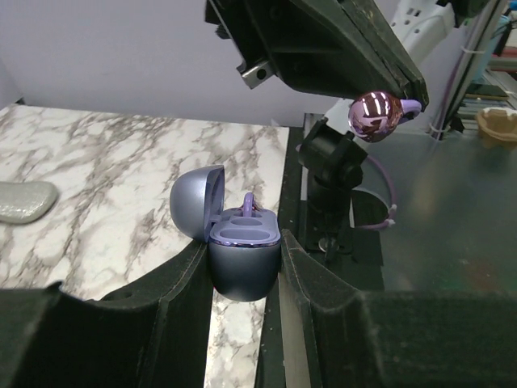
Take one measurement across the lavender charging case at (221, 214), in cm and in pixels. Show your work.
True size ≈ 5.3 cm
Opposite edges: (194, 170), (269, 290)
Size in pixels = √((269 − 194)² + (290 − 170)²) = 142 px
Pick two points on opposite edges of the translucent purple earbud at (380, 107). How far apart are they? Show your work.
True size ≈ 1.6 cm
Opposite edges: (369, 92), (394, 128)
Size in pixels = √((394 − 369)² + (128 − 92)²) = 44 px
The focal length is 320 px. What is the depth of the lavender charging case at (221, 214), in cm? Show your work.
Depth = focal length × true size / size in pixels = 320 × 5.3 / 142 = 11.9 cm
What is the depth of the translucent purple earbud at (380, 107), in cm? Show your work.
Depth = focal length × true size / size in pixels = 320 × 1.6 / 44 = 11.6 cm
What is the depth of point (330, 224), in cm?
49.7
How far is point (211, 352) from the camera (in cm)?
36.4
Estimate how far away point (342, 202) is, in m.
0.49
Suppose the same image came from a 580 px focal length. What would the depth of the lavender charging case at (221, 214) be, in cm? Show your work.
Depth = focal length × true size / size in pixels = 580 × 5.3 / 142 = 21.6 cm
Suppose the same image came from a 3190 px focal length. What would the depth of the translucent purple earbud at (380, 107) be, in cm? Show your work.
Depth = focal length × true size / size in pixels = 3190 × 1.6 / 44 = 116.0 cm
